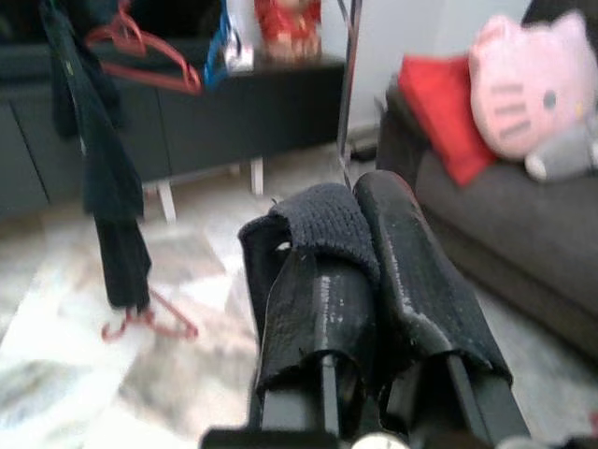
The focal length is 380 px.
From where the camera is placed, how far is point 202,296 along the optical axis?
1.15 meters

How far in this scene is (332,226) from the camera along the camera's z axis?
0.07 metres

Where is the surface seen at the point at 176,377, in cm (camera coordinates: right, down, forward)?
(-29.8, 38.4, 91.5)

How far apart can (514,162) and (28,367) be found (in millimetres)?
1318

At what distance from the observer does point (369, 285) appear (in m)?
0.06

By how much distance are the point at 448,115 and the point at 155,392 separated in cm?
100.2

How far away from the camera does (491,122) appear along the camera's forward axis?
2.996 feet

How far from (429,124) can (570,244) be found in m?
0.44

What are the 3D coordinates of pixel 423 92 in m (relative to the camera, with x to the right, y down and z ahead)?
(0.336, -0.342, 1.020)

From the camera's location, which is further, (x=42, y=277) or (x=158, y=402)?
(x=42, y=277)

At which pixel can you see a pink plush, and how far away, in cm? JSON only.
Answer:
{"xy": [528, 94], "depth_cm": 90.1}

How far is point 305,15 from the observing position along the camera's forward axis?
149.4cm

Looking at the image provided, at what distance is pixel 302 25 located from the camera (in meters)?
1.48

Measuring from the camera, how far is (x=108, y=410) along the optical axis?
33.19 inches

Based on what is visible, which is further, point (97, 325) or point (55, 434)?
point (97, 325)

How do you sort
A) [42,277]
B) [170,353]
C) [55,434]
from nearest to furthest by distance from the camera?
[55,434]
[170,353]
[42,277]

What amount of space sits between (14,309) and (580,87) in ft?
5.31

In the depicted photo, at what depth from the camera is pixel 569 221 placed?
0.86m
